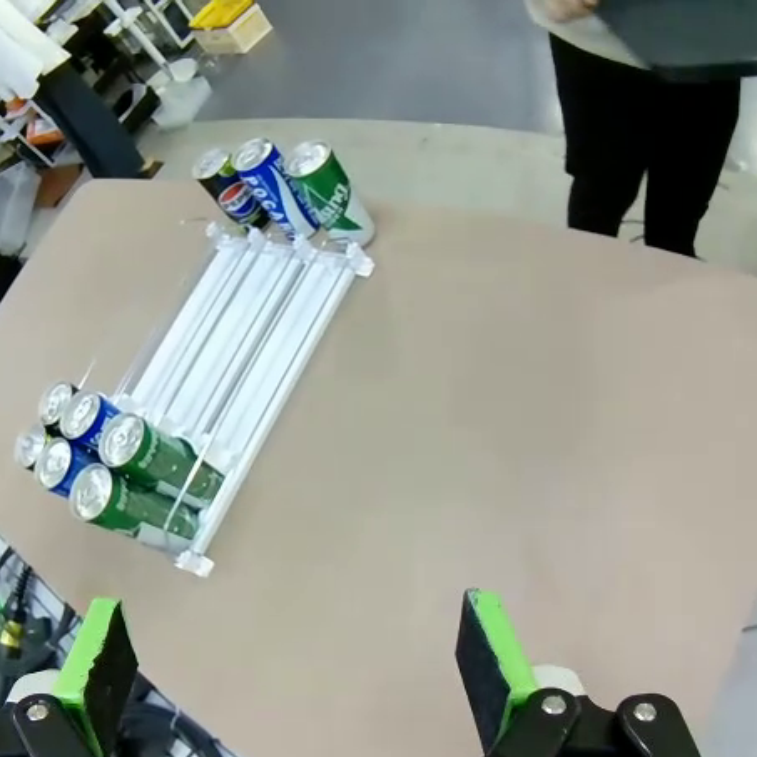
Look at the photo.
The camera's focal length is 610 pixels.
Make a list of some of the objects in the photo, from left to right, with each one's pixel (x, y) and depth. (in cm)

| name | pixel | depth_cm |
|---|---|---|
| blue soda can | [59, 463] | 54.1 |
| blue soda can | [86, 415] | 55.0 |
| green soda can | [104, 498] | 49.7 |
| green soda can | [132, 448] | 50.7 |
| black soda can | [214, 171] | 67.4 |
| blue soda can | [258, 162] | 61.4 |
| green soda can | [313, 166] | 57.2 |

